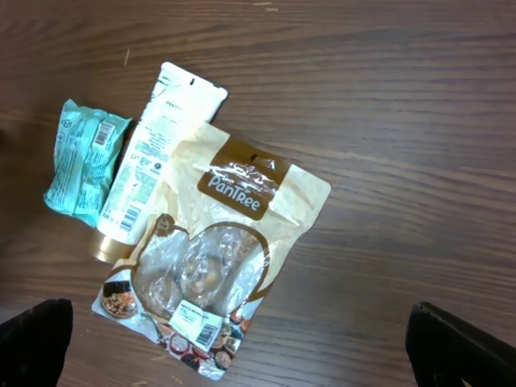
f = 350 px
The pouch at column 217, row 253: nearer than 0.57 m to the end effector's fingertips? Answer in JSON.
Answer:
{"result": true}
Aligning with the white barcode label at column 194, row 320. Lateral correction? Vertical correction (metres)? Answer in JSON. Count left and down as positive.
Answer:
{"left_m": 0.043, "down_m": 0.184}
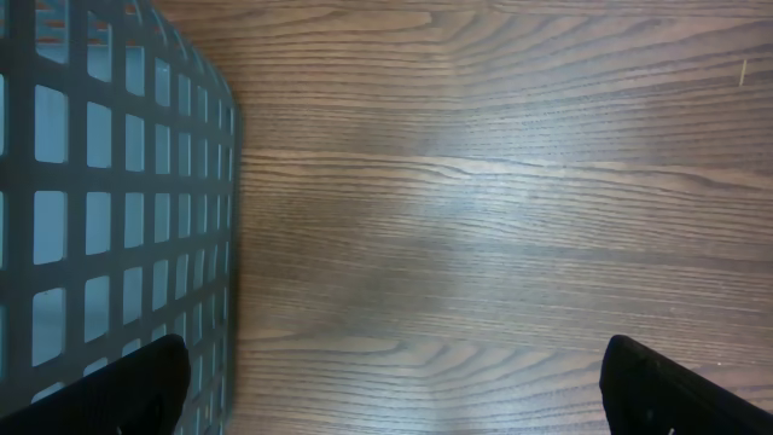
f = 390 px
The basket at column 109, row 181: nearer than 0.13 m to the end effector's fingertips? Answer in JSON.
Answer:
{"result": false}
